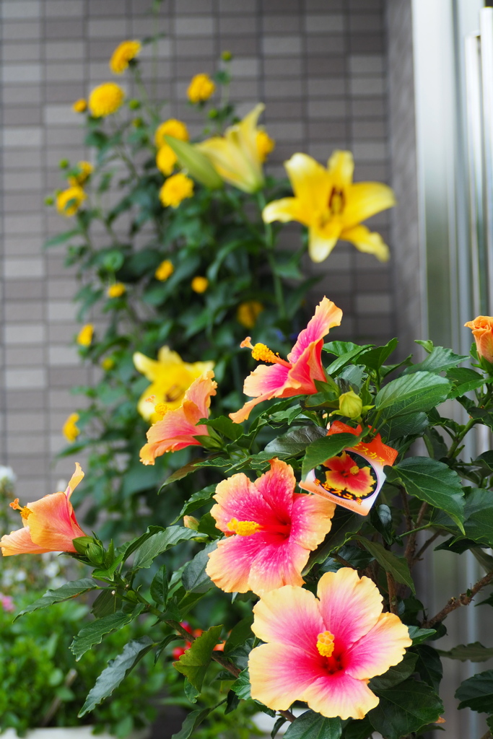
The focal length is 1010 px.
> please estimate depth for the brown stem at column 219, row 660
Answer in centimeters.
It's about 92.5 centimeters away.
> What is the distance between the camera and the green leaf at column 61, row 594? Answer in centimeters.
88.9 centimeters from the camera.
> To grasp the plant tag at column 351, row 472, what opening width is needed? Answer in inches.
Somewhere near 2.6 inches.
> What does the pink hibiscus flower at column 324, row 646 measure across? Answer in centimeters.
Around 12.5 centimeters across.
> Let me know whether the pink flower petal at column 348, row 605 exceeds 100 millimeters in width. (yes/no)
No
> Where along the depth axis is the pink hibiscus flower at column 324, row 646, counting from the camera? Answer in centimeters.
The camera is 77.2 centimeters from the pink hibiscus flower at column 324, row 646.
